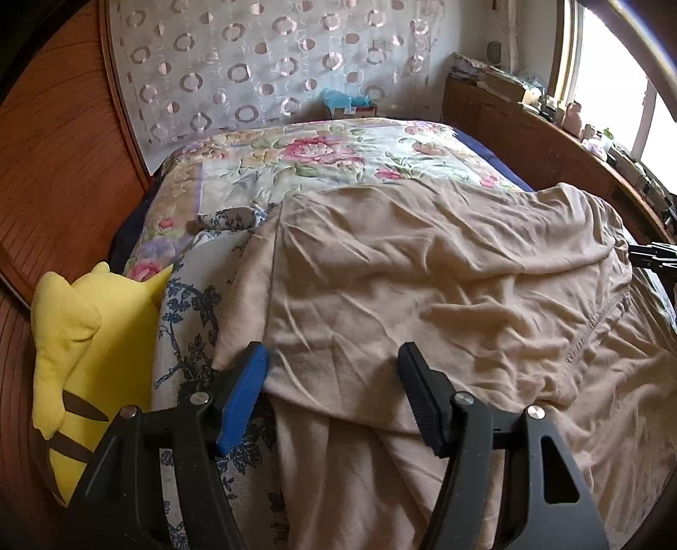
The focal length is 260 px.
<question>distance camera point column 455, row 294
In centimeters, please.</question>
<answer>14.3 centimeters</answer>
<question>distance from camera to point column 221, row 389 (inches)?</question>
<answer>3.2 inches</answer>
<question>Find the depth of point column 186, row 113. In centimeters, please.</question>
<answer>127.1 centimeters</answer>
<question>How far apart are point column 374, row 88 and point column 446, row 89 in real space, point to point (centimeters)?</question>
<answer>63.9 centimeters</answer>
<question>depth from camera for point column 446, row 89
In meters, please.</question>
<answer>1.517 meters</answer>
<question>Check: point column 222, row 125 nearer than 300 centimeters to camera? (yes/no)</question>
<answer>Yes</answer>
